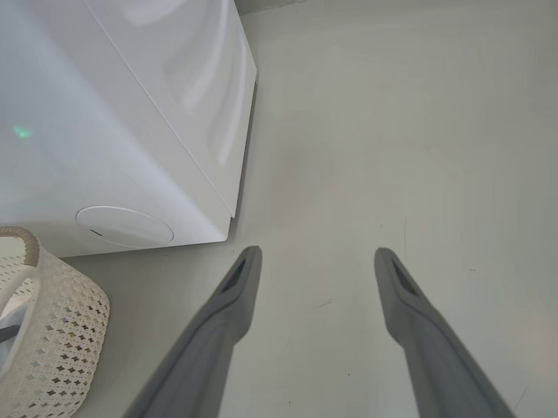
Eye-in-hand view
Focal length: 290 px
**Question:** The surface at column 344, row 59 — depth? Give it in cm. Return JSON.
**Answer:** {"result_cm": 60.4}

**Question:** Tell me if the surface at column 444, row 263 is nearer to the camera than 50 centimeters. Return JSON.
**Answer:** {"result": true}

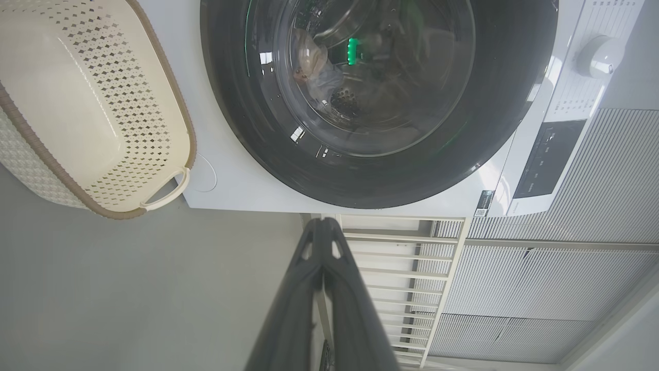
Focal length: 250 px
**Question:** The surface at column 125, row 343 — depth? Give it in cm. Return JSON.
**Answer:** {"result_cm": 43.6}

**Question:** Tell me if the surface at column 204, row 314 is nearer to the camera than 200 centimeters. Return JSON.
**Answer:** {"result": true}

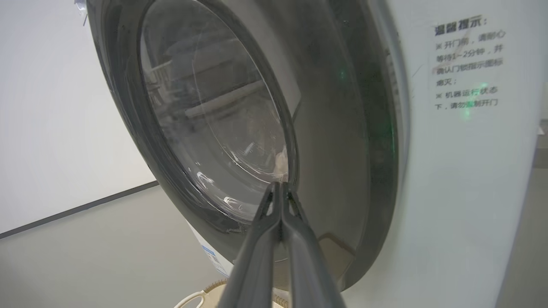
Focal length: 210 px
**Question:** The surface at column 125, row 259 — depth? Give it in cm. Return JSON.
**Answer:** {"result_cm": 79.0}

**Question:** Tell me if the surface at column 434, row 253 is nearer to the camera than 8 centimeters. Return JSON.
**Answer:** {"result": false}

